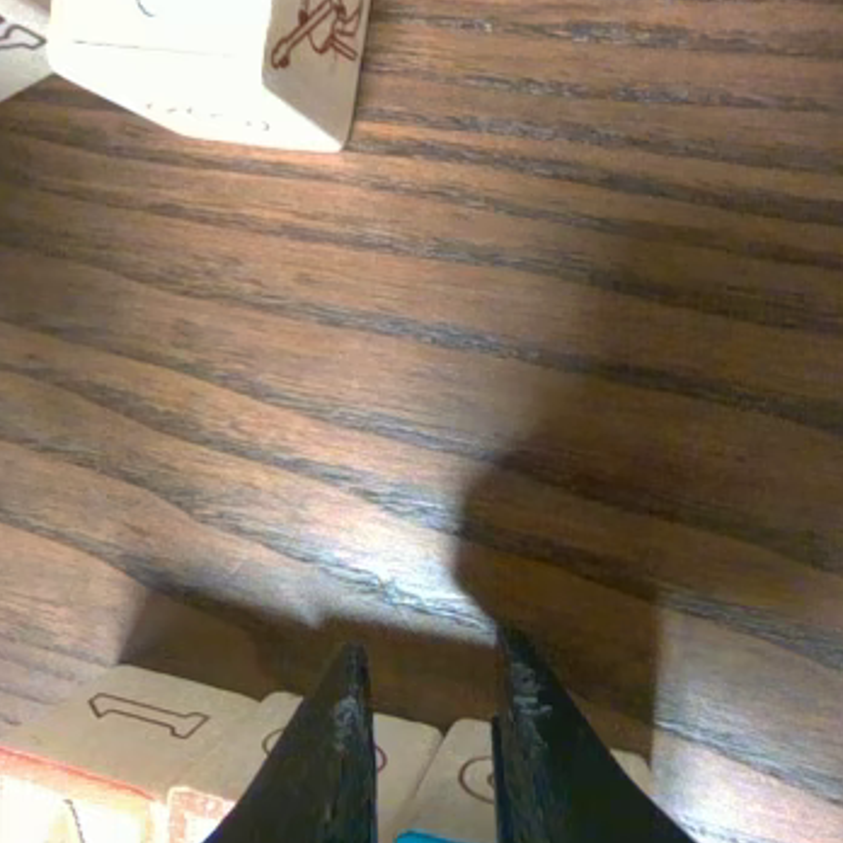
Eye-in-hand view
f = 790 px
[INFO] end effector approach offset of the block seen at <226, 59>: 3 cm
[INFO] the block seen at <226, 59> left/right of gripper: left
